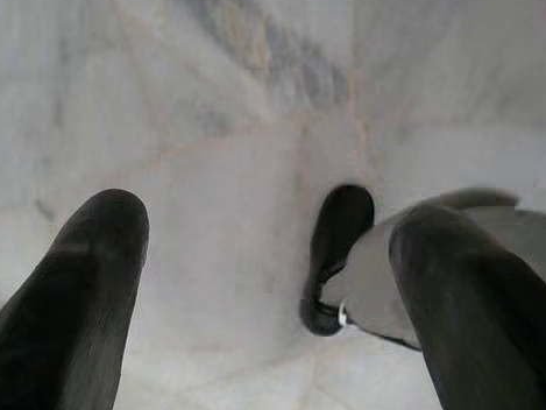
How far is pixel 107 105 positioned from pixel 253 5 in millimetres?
231

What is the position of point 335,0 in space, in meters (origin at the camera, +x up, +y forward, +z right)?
(0.264, 0.614, 0.081)

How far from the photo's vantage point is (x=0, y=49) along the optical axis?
604 mm

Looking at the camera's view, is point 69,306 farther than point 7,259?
No

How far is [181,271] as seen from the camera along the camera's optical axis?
620 millimetres

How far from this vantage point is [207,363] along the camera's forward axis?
626 millimetres

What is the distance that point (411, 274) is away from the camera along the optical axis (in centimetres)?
9.7

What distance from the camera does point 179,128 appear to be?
2.009 feet

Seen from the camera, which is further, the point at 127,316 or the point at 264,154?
the point at 264,154

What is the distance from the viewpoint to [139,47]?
608 mm

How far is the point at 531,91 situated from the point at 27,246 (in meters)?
0.70

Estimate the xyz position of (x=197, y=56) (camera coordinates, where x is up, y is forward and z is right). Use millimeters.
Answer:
(194, 610, -99)

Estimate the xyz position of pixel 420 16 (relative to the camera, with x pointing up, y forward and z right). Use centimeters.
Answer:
(24.3, 62.0, 19.0)

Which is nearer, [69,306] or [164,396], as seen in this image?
[69,306]

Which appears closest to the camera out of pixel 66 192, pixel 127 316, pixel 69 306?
pixel 69 306

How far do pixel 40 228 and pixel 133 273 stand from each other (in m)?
0.59

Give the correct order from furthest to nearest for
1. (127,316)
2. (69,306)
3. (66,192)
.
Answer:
(66,192) → (127,316) → (69,306)

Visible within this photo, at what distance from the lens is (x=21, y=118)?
60.8cm

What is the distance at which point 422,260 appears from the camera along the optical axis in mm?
92

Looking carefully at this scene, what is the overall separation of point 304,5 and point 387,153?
0.22 metres

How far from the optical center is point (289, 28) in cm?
61.3

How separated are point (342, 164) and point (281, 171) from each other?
0.08 metres

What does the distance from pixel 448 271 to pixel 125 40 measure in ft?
2.02
